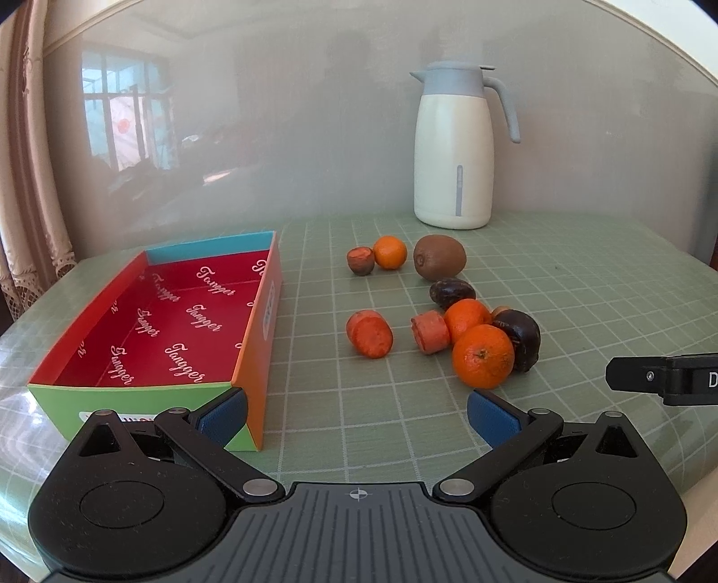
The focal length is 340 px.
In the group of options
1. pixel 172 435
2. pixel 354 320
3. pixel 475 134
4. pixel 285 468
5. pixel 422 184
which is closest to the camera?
pixel 172 435

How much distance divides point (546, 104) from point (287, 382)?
680mm

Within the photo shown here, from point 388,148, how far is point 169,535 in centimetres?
60.1

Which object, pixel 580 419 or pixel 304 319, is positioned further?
pixel 304 319

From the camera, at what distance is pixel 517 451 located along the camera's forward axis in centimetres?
7.1

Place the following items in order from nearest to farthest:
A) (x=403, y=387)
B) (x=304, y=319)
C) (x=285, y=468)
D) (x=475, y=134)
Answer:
(x=285, y=468) → (x=403, y=387) → (x=304, y=319) → (x=475, y=134)

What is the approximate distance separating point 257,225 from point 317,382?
41.3 centimetres

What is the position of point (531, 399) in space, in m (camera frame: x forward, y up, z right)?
(0.203, -0.062, 0.119)

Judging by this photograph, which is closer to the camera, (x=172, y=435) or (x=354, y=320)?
(x=172, y=435)

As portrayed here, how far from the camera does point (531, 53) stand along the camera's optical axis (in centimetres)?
44.1

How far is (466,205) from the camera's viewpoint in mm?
470

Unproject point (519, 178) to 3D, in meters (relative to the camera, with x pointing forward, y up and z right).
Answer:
(0.572, 0.259, 0.318)

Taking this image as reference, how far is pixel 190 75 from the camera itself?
43.6 cm

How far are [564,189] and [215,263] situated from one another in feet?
2.226

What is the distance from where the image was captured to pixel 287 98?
48.4 centimetres

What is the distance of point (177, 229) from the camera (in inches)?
22.71

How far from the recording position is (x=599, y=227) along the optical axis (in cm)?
52.0

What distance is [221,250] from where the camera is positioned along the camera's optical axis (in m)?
0.350

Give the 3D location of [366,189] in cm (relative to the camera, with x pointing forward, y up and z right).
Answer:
(57.5, 21.6, 1.5)

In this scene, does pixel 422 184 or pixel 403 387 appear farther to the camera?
pixel 422 184

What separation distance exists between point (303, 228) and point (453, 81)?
33.4cm

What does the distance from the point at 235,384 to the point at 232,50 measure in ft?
1.908

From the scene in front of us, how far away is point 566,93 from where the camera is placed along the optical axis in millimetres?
480
